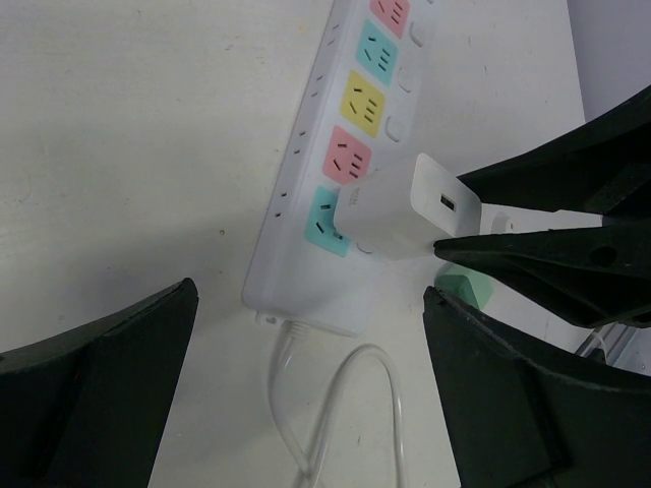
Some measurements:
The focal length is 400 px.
Claim one: the white power strip sits left of the white plug. Claim two: the white power strip sits right of the white plug. Which claim is false, the second claim or the first claim?
a. the second claim
b. the first claim
a
In a mirror-image copy of this photo, is the white plug to the right or left of the white power strip?
a. right
b. left
b
